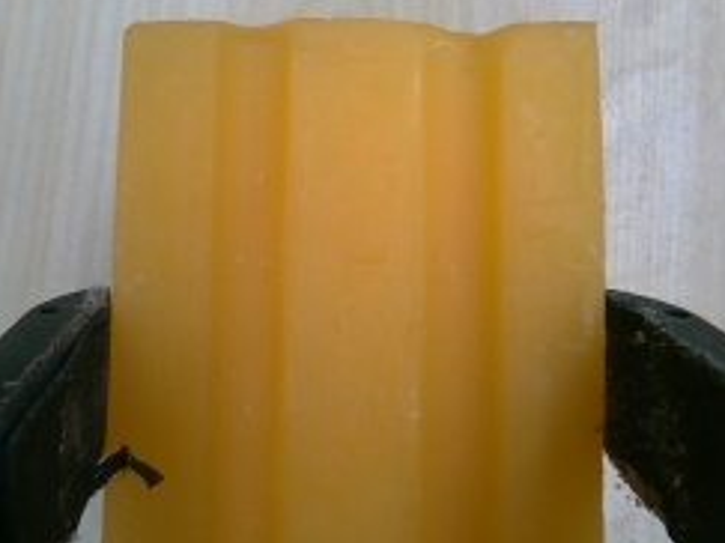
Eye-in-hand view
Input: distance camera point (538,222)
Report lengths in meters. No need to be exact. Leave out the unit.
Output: 0.09
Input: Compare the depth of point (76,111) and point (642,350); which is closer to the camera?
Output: point (642,350)
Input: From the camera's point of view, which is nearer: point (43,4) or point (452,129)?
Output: point (452,129)
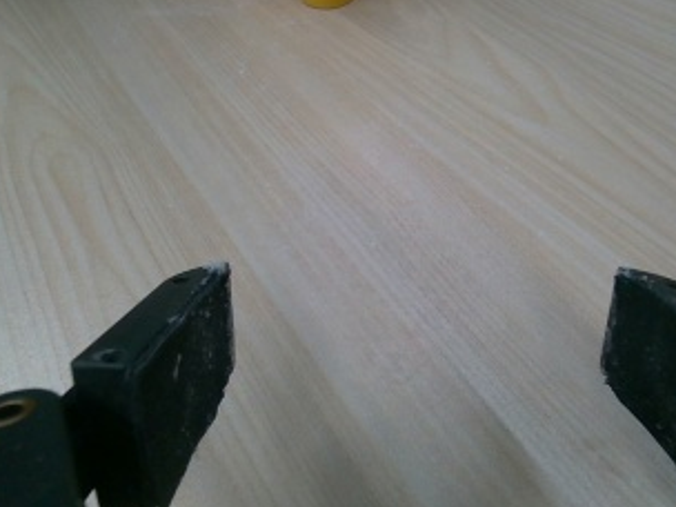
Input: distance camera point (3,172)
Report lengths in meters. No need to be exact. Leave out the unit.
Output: 0.18
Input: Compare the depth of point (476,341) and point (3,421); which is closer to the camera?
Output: point (3,421)
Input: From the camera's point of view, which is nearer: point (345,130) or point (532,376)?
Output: point (532,376)
